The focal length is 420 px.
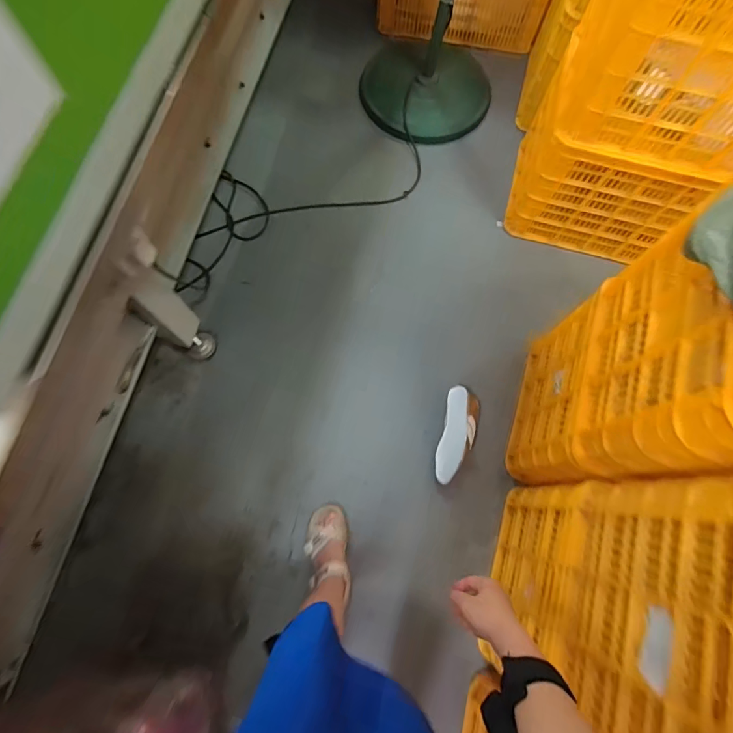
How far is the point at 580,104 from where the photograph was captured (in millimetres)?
947

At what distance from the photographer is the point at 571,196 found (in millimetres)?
1141

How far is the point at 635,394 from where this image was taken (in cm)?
65.2

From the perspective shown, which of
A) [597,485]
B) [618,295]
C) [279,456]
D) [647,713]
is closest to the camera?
[647,713]

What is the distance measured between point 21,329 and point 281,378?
2.779ft

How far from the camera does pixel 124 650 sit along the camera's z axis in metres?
0.921

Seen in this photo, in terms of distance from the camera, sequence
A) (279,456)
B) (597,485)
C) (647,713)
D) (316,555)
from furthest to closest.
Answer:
(279,456)
(316,555)
(597,485)
(647,713)

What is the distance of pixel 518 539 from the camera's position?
3.162 feet

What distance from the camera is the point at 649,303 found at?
69.6 cm

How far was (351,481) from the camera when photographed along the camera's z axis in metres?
1.117

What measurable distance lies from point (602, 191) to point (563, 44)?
459 millimetres

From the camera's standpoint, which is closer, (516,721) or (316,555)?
(516,721)

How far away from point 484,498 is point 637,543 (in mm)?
534

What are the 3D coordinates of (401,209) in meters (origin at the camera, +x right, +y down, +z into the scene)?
(0.115, -0.510, 1.368)

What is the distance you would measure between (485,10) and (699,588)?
1854mm

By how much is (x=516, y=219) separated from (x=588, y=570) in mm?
1087

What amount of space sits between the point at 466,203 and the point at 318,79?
2.499 ft

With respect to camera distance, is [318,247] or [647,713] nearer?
[647,713]

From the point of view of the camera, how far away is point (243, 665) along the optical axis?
96.5cm

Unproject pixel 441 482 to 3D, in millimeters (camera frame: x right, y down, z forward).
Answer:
(190, 298, 1068)

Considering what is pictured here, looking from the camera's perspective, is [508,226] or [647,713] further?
[508,226]

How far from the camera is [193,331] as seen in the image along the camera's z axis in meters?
1.116

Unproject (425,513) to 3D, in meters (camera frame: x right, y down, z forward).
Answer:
(0.148, 0.371, 1.053)
